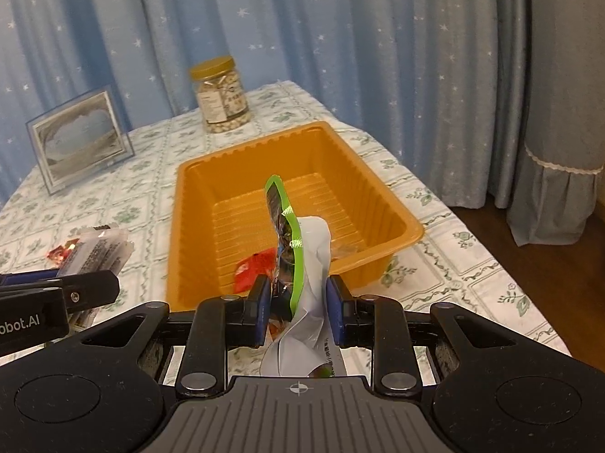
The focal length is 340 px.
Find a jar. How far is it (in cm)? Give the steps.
Position in the image: (216, 79)
Endpoints: (197, 101), (242, 88)
Size in the image = √((242 − 197)² + (101 − 88)²) = 47 px
Real size ≈ 9.3 cm
Distance = focal length × real size / size in the image = 340 × 9.3 / 47 = 67.3 cm
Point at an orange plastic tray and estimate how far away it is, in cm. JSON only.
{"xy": [221, 222], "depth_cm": 43.2}
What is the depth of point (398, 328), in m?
0.077
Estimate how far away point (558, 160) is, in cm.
95.9
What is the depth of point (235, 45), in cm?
84.5
